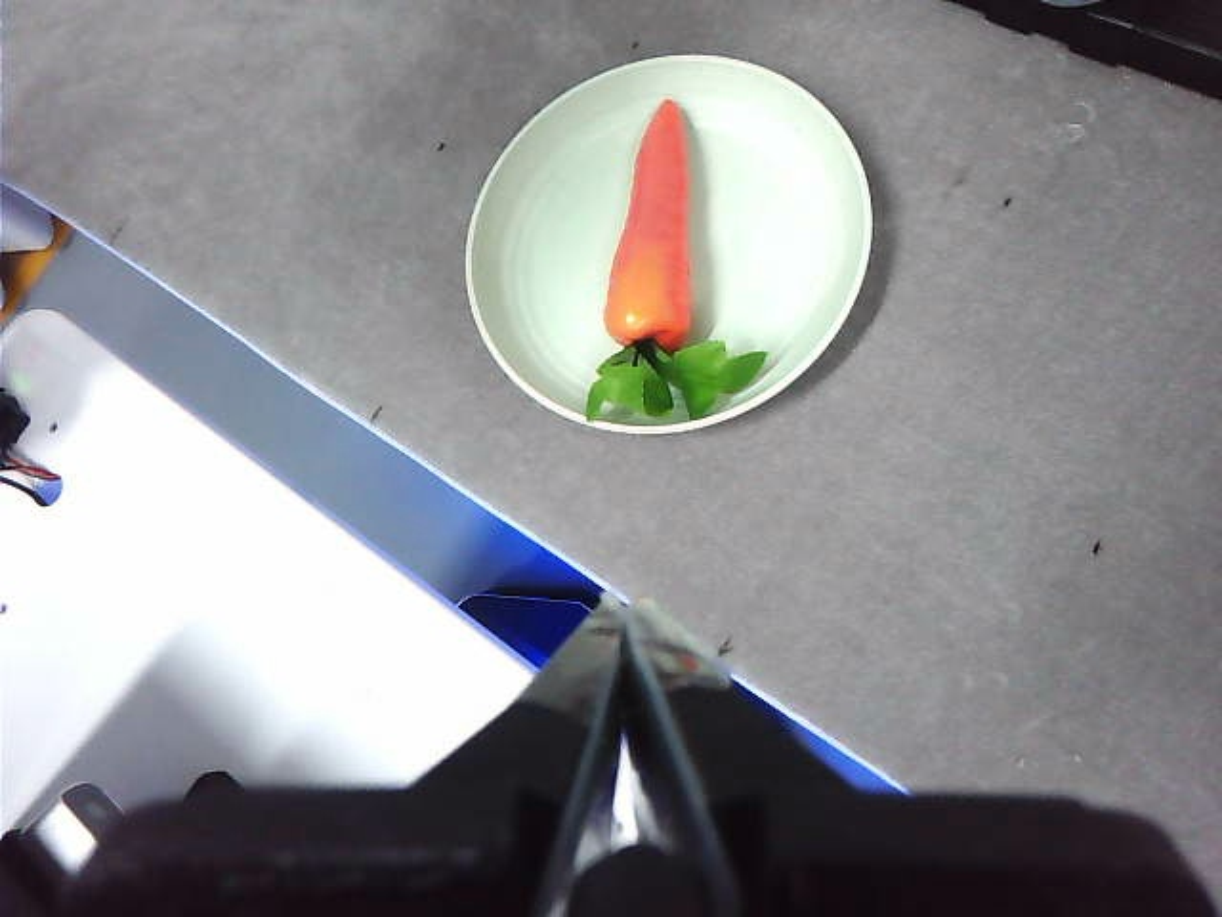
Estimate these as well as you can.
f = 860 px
Prompt: How far is the carrot at [646, 316] from me, looking through this camera?
[A] 82.7 cm [B] 38.8 cm [C] 176.1 cm
Response: B

Prompt: width of the plate?
[A] 52.1 cm [B] 19.7 cm [C] 84.9 cm [D] 32.0 cm
Response: B

Prompt: In the actual world, the plate at [778, 176] is how far from the carrot at [646, 316]?
[A] 45.8 cm [B] 17.7 cm [C] 11.1 cm [D] 28.5 cm
Response: C

